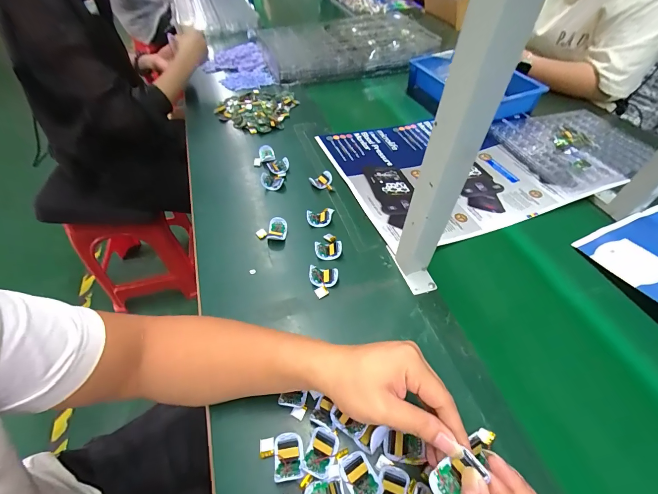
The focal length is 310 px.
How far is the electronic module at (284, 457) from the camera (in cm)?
32.1
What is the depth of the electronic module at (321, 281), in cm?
46.3
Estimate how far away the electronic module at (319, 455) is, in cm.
32.3
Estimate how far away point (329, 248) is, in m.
0.498
